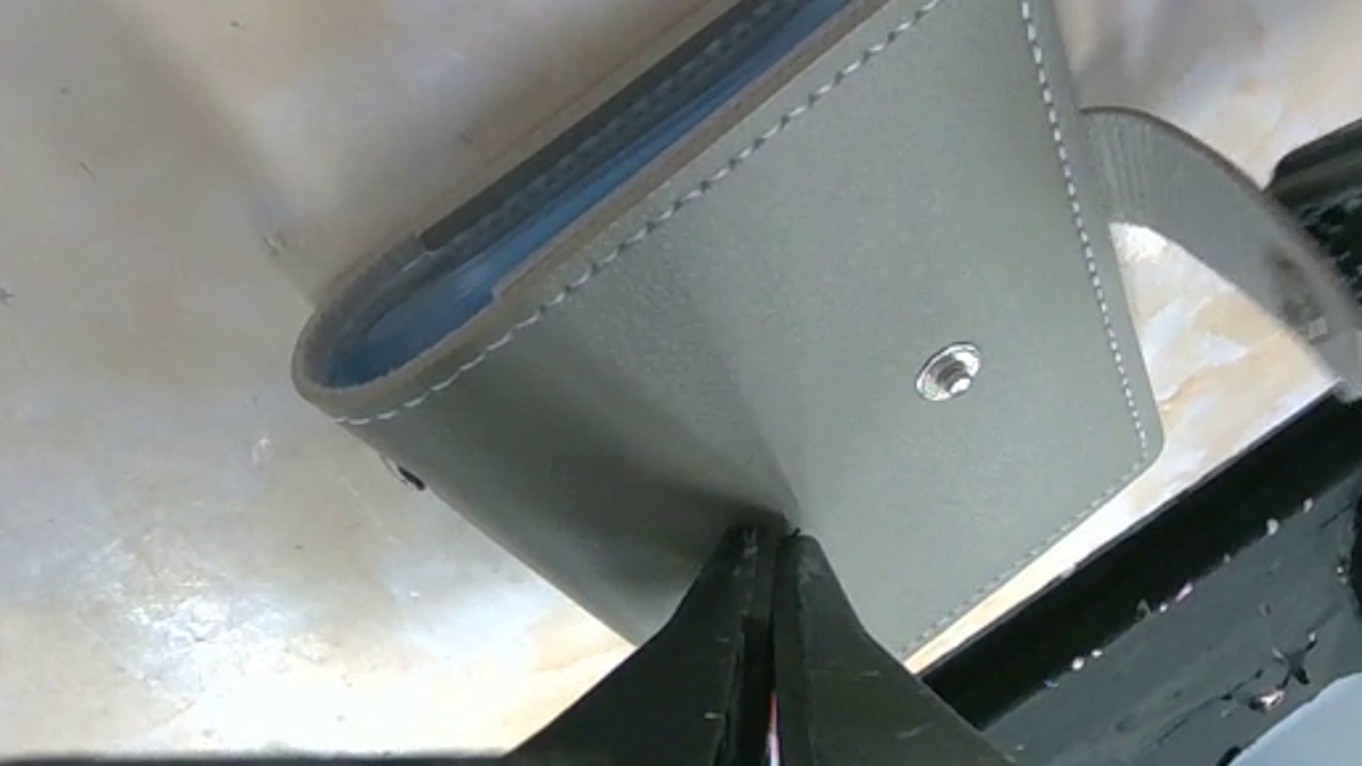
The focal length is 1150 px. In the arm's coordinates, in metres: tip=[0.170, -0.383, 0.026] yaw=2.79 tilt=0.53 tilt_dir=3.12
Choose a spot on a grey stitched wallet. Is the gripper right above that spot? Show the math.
Grey stitched wallet: at (666, 351)
Going straight down, the gripper lands at: (718, 499)
Offset right in the image ~ -0.014 m
Offset up in the image ~ 0.043 m
Image right, in the arm's axes = (cos(yaw), sin(yaw)) = (cos(2.79), sin(2.79)) = (-0.939, 0.344)
Image up, in the arm's axes = (-sin(yaw), cos(yaw)) = (-0.344, -0.939)
Move = offset right * image right + offset up * image up = -0.014 * (-0.939, 0.344) + 0.043 * (-0.344, -0.939) = (-0.002, -0.045) m
New position = tip + move = (0.170, -0.383) + (-0.002, -0.045) = (0.168, -0.428) m
Length of the move = sqrt((-0.002)**2 + (-0.045)**2) = 0.045 m
Lined up (within 0.02 m)? 0.045 >= 0.02, so no
